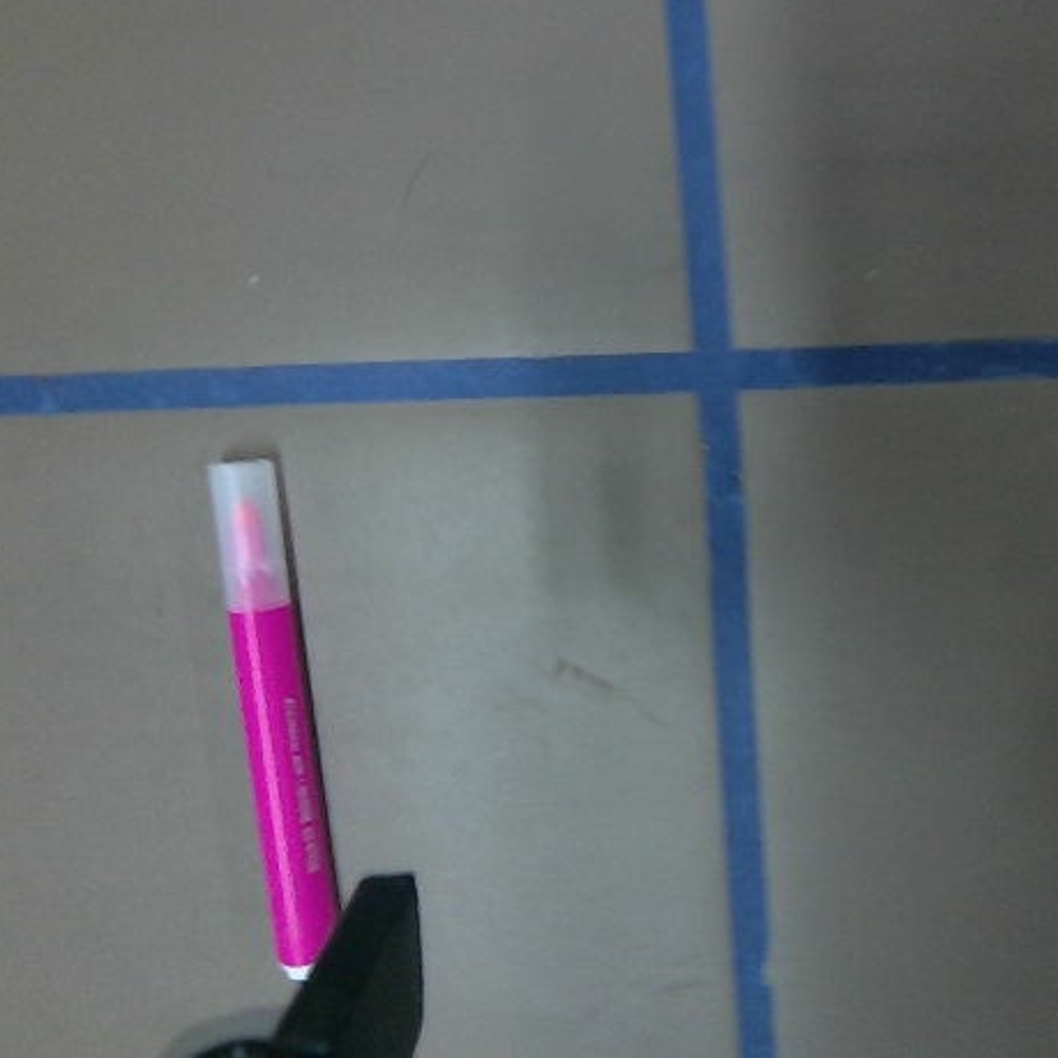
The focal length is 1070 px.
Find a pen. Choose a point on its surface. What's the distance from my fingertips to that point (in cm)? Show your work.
Where the fingertips would meet: pixel (739, 892), depth: about 16.0 cm
Pen: pixel (243, 487), depth: about 26.5 cm
Ahead = object depth - fingertip depth = 26.5 - 16.0 = 10.5 cm
Right of the fingertips: about -11.5 cm
Down from the fingertips: about -6.3 cm
Straight-line distance = sqrt(ahead^2 + right^2 + down^2) = sqrt(10.5^2 + (-11.5)^2 + (-6.3)^2) = 16.8 cm
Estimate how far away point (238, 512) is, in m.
0.266
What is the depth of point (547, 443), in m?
0.266
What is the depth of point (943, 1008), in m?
0.278
